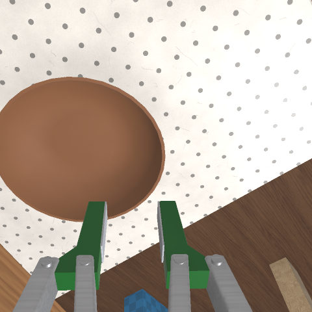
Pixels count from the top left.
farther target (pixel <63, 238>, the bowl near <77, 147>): pixel <63, 238>
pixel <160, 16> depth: 11.1 inches
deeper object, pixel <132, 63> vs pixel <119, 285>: pixel <119, 285>
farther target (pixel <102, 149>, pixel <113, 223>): pixel <113, 223>
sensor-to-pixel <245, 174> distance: 15.0 inches
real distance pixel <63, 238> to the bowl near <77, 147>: 5.5 inches
